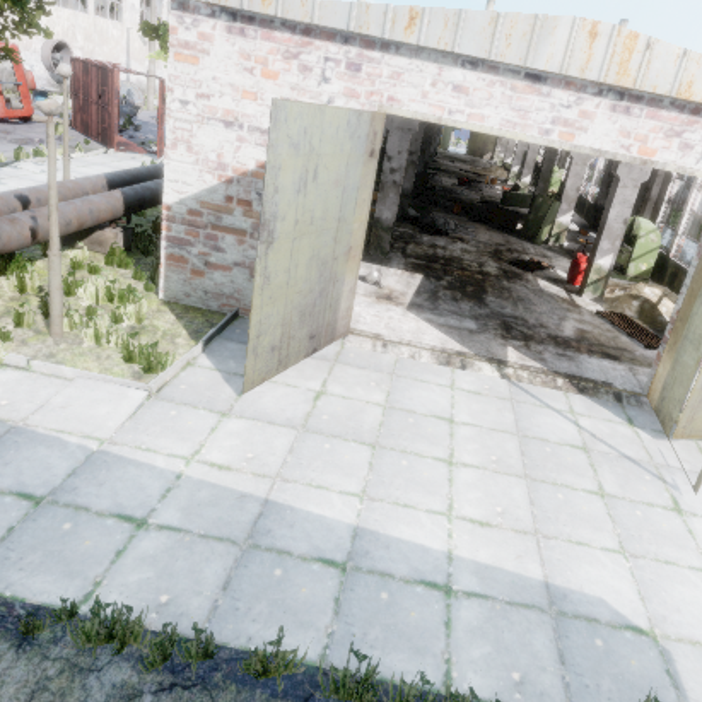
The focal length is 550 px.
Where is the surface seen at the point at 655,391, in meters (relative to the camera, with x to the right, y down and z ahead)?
(5.28, 0.69, 9.06)

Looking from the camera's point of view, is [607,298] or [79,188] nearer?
[79,188]

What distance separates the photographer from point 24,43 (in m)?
32.9

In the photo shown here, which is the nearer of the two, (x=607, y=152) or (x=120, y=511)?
(x=120, y=511)

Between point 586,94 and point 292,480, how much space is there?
686cm

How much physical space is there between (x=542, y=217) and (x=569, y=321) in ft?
26.7

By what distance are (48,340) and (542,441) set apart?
7345 millimetres

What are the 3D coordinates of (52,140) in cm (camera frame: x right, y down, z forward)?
(-387, -279, 738)

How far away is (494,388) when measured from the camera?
913 centimetres

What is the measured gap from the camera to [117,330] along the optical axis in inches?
343

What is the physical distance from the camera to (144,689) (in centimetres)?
436

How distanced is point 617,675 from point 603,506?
2.32 metres

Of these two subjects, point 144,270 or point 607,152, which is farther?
point 144,270

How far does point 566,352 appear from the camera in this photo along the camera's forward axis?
35.1ft

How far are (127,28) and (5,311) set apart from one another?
137 ft

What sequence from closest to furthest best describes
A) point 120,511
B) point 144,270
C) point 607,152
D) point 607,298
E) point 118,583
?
point 118,583, point 120,511, point 607,152, point 144,270, point 607,298

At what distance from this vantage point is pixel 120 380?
7594 millimetres

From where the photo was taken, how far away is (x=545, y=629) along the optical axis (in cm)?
512

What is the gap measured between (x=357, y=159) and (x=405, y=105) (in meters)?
1.22

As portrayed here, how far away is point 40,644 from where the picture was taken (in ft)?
15.0

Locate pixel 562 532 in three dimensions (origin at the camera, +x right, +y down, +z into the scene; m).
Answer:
(2.45, 2.05, 6.27)

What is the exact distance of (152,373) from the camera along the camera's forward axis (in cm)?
810

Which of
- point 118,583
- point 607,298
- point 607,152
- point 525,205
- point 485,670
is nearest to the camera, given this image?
point 485,670
